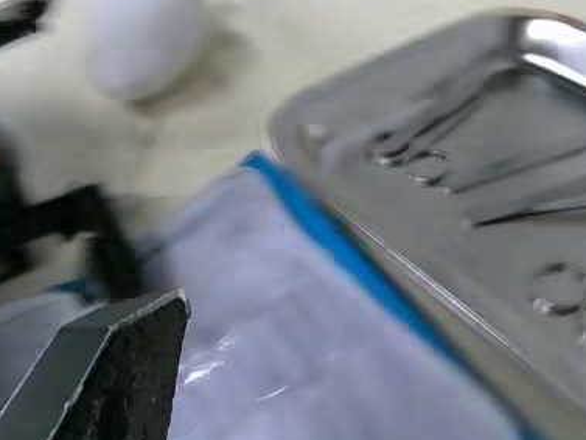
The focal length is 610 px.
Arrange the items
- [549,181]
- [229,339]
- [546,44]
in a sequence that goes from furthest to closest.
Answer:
[546,44], [549,181], [229,339]

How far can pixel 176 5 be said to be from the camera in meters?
0.314

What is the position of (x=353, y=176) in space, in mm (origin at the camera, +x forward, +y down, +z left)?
(269, -19, -27)

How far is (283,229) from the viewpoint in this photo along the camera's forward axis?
235mm

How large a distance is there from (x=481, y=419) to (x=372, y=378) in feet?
0.116

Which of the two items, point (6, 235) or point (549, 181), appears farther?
point (549, 181)

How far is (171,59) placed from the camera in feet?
1.020

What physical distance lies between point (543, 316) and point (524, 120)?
0.124 m

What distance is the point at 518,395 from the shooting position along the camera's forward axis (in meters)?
0.189

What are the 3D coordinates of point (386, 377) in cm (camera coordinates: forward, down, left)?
(18.9, 5.0, -3.0)

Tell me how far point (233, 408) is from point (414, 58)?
0.655 feet

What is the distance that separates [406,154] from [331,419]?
0.142 meters

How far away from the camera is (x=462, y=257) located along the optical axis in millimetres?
236

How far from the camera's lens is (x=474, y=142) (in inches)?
11.40

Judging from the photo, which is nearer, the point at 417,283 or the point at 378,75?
the point at 417,283

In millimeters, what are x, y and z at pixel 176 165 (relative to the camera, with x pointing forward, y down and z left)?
(281, -24, 52)

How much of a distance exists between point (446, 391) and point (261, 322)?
0.066m

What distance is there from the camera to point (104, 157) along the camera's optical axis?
0.946 feet

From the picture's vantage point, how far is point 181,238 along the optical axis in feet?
0.792

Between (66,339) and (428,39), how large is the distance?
11.17 inches

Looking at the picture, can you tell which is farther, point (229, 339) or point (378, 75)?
point (378, 75)

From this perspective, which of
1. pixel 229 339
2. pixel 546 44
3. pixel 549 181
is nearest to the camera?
pixel 229 339

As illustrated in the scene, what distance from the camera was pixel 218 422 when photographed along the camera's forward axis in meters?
0.187
